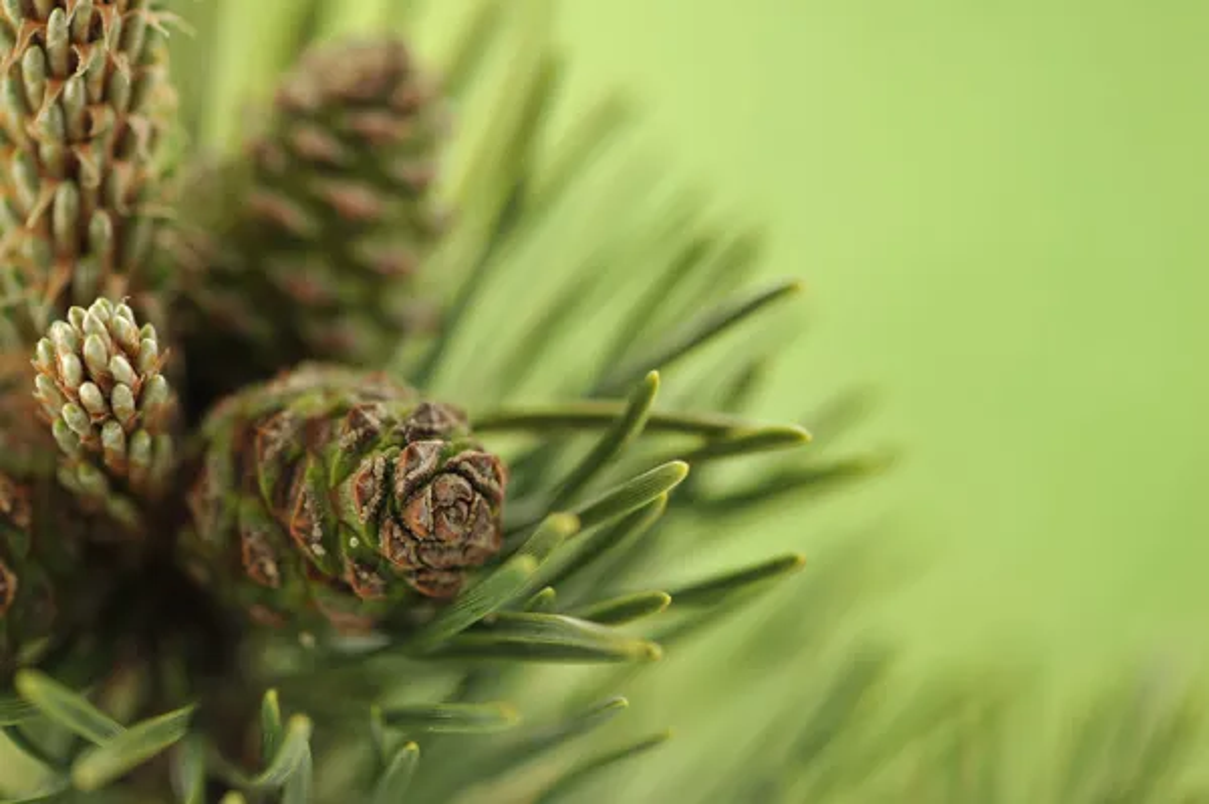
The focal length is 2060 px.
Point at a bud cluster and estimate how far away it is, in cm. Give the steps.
Pixel: (107, 399)
Edges: (83, 309), (136, 494)
Span in pixels = sqrt((136 - 83)**2 + (494 - 309)**2) = 192 px
True span ~ 1.4 cm
Distance = focal length * true span / span in pixels = 2060 * 1.4 / 192 = 15.0 cm
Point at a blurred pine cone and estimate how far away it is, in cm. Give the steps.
Pixel: (323, 218)
Edges: (230, 387), (399, 45)
Span in pixels = sqrt((399 - 230)**2 + (387 - 45)**2) = 381 px
True span ~ 3.4 cm
Distance = focal length * true span / span in pixels = 2060 * 3.4 / 381 = 18.4 cm
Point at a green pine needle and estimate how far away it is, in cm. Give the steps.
Pixel: (547, 641)
Edges: (442, 643), (657, 645)
Span in pixels = sqrt((657 - 442)**2 + (645 - 643)**2) = 215 px
True span ~ 1.5 cm
Distance = focal length * true span / span in pixels = 2060 * 1.5 / 215 = 14.4 cm
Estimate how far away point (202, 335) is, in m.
0.184
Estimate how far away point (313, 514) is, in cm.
14.8
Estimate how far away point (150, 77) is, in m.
0.154
